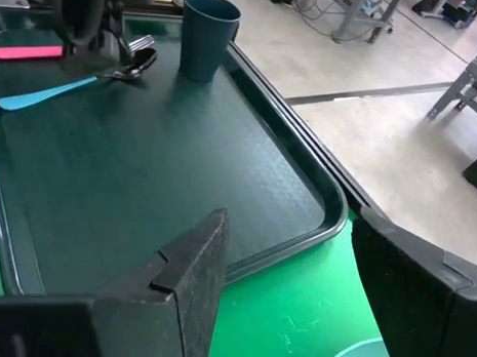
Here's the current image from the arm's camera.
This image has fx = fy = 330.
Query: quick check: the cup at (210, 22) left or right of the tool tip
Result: Looks like left.
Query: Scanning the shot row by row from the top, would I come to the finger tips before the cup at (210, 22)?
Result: No.
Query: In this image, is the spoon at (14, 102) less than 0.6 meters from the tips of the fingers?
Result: yes
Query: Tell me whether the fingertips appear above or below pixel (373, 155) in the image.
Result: The fingertips appear below pixel (373, 155) in the image.
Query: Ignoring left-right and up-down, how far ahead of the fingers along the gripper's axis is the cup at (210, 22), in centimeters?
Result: That'd be 39.0 centimeters.
